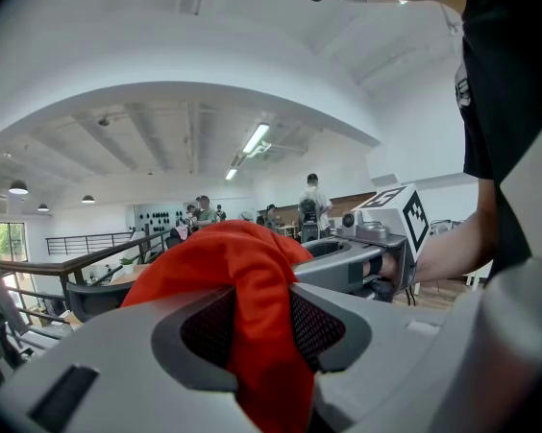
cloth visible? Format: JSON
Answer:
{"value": true}
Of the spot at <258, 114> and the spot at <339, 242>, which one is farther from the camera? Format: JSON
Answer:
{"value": "spot at <258, 114>"}
